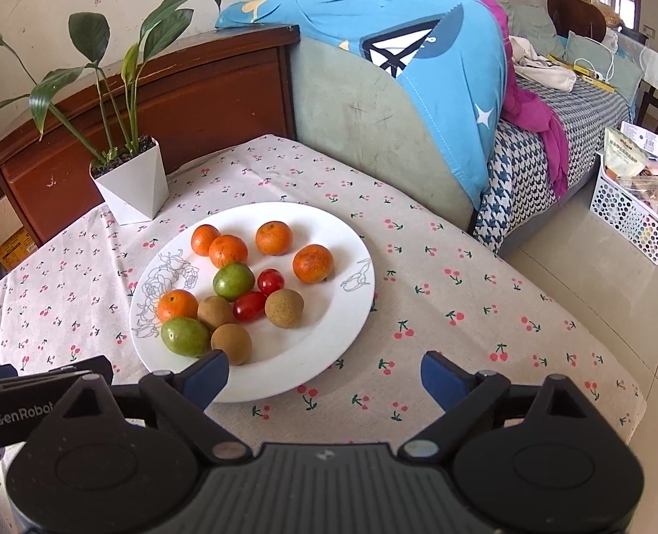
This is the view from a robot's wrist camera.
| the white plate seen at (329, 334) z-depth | 218 mm. |
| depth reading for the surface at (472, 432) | 62 mm. |
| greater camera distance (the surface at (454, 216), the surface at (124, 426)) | The surface at (454, 216). |
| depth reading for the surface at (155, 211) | 360 mm. |
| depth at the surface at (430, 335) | 225 mm. |
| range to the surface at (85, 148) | 317 mm. |
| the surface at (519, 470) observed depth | 44 mm. |
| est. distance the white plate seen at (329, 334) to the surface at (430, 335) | 74 mm. |
